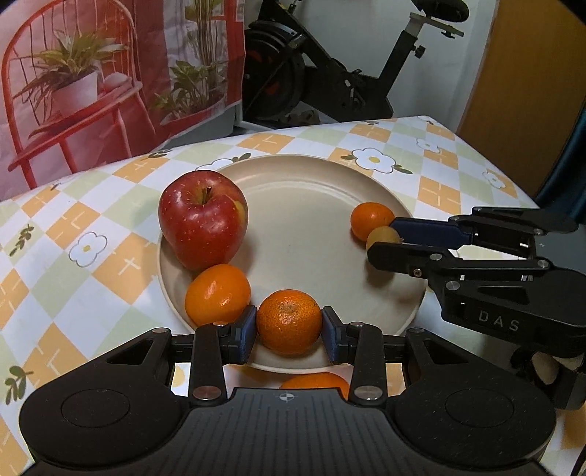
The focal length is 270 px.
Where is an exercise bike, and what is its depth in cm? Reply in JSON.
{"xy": [329, 84], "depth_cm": 98.8}
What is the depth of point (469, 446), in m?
0.04
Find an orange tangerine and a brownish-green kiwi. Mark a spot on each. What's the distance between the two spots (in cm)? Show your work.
Orange tangerine: at (288, 322), depth: about 14.2 cm
Brownish-green kiwi: at (382, 236), depth: about 18.0 cm
Difference in the image plane: about 8.0 cm
Depth difference = 18.0 - 14.2 = 3.8 cm
Distance = sqrt(difference in the image plane^2 + depth difference^2) = sqrt(8.0^2 + 3.8^2) = 8.9 cm
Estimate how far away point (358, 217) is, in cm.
20.6
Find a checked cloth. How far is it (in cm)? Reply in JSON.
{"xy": [92, 249], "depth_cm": 20.4}
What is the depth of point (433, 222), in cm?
16.7
